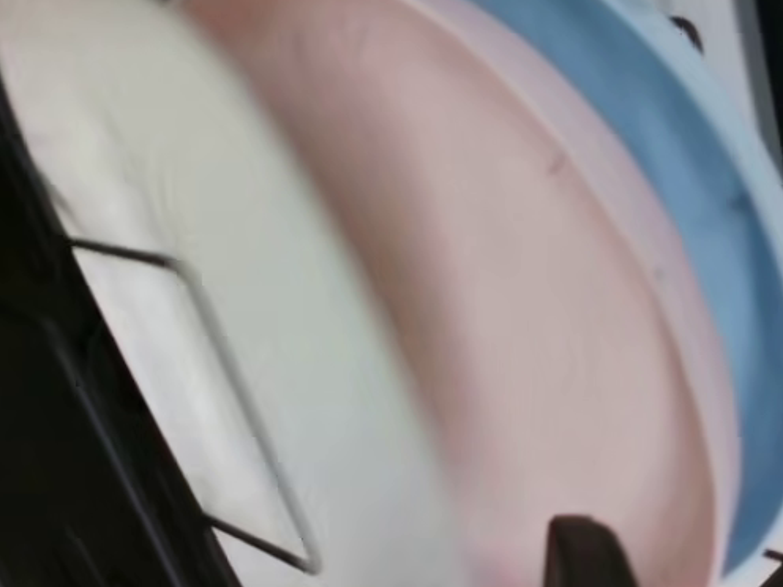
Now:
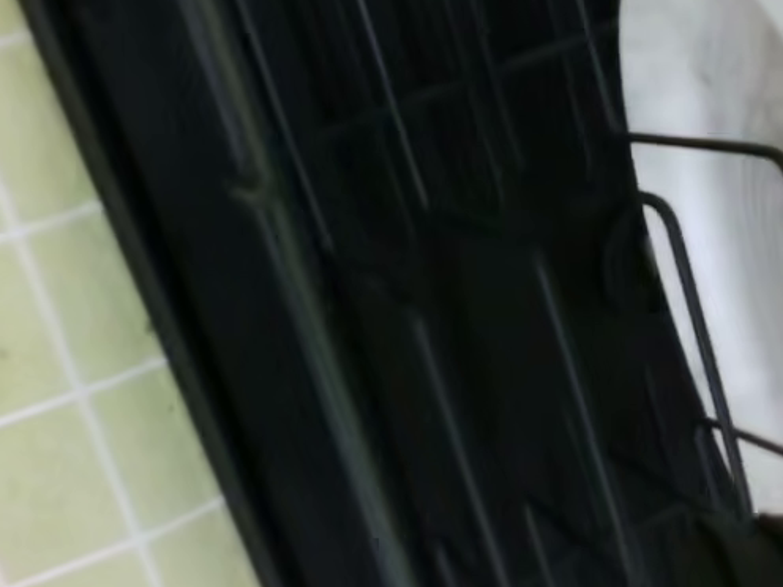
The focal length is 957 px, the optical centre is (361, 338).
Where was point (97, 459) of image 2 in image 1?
out of view
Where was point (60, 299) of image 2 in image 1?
out of view
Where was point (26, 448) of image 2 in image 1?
out of view
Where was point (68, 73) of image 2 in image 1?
out of view
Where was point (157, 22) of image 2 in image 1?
out of view
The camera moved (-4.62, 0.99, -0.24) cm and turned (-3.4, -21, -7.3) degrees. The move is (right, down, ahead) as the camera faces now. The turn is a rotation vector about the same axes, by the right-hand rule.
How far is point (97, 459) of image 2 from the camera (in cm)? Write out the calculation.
Same point in image 1: out of view, so can't triangulate
Depth ≈ 29.9 cm
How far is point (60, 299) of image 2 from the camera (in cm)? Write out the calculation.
Same point in image 1: out of view, so can't triangulate
Depth ≈ 28.7 cm
